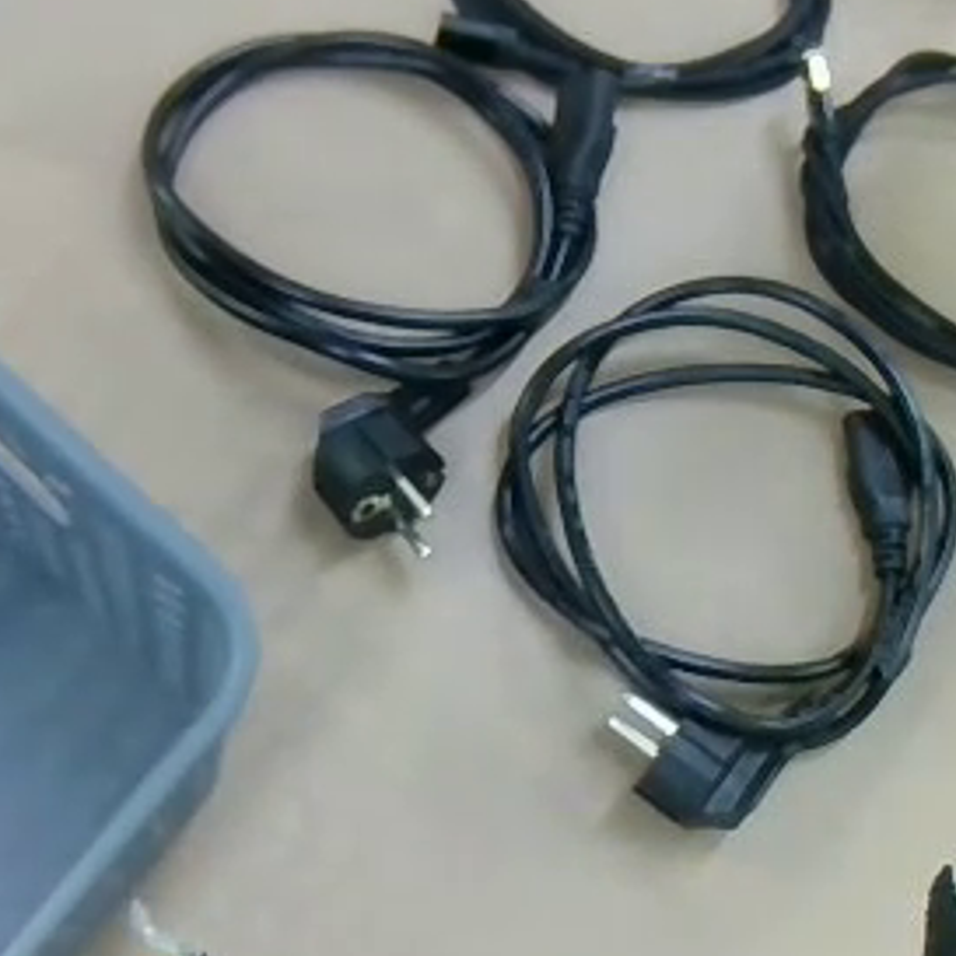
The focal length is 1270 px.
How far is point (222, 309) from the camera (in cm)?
39.1
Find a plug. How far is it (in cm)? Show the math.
Position in the image: (705, 775)
Endpoints: (667, 815), (700, 730)
Apparent span = √((700 − 667)² + (815 − 730)²) = 91 px
Physical span ≈ 2.7 cm
Depth = focal length × physical span / apparent span = 1270 × 2.7 / 91 = 37.7 cm
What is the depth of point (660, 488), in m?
0.426
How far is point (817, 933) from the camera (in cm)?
40.2
